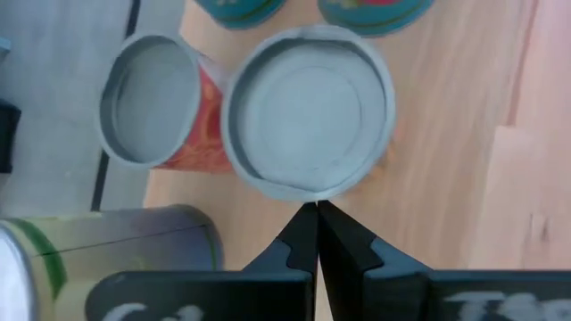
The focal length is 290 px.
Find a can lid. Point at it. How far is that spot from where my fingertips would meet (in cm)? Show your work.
Where the fingertips would meet: pixel (315, 214), depth ≈ 11.0 cm
Can lid: pixel (308, 110), depth ≈ 10.4 cm
Ahead = object depth - fingertip depth = 10.4 - 11.0 = -0.6 cm
Right of the fingertips ≈ -0.3 cm
Down from the fingertips ≈ -3.8 cm
Total distance = sqrt(ahead^2 + right^2 + down^2) = sqrt((-0.6)^2 + (-0.3)^2 + (-3.8)^2) = 3.9 cm
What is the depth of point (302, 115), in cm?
10.5
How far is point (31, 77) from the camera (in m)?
1.83
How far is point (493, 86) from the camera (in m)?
0.13
